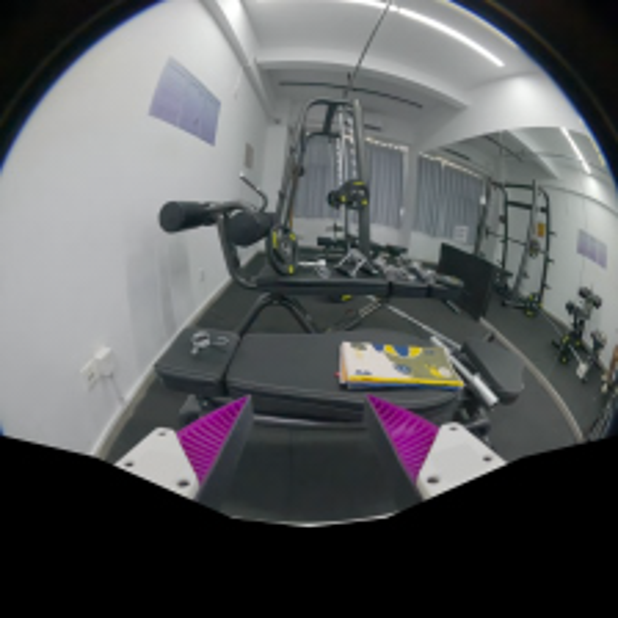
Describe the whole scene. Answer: This is a small gym with white walls, a dark floor and a large mirror on the right. Black padded benches are in front, with a flat yellow and white printed item resting on one of them. Behind them stands a tall metal exercise frame, with grey curtains along the back of the room.
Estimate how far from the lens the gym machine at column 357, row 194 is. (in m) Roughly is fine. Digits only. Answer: 2.2
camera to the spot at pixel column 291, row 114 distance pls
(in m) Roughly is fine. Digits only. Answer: 3.3
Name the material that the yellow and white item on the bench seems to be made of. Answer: Paper or thin card
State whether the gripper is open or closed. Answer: The gripper is open, with a wide gap between its two fingers.
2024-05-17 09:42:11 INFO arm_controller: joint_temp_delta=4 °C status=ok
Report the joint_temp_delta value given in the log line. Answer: 4 °C
